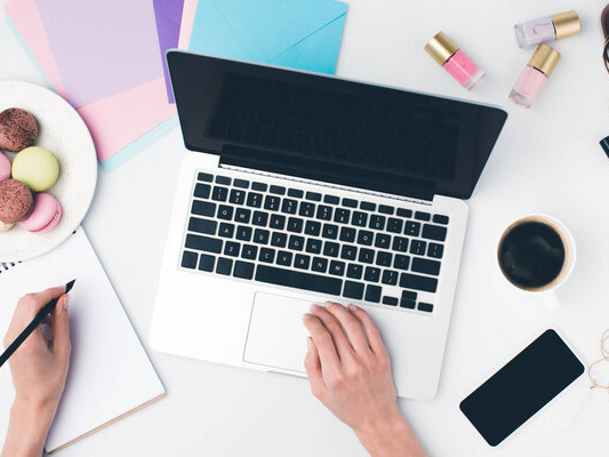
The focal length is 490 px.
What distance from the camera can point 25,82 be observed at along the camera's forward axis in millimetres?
801

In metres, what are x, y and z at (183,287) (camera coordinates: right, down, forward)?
(-0.19, 0.09, 0.78)

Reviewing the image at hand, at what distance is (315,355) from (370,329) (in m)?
0.10

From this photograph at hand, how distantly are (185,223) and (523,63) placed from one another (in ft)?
2.04

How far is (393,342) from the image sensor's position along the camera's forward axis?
30.7 inches

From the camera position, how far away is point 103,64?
0.83 metres

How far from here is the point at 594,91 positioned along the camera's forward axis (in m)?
0.82

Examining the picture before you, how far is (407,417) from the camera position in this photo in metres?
0.80

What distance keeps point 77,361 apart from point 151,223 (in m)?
0.26

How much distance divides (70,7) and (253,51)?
320mm

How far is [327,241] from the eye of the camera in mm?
771

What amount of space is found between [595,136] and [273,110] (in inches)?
21.5

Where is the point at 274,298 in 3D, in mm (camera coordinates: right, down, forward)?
(-47, 112, 776)

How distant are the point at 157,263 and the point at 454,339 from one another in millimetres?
507

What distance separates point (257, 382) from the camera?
2.63 feet

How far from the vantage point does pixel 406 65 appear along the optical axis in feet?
2.70

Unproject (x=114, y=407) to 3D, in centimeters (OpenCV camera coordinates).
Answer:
(-31, 29, 80)

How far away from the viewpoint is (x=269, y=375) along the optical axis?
2.63 feet
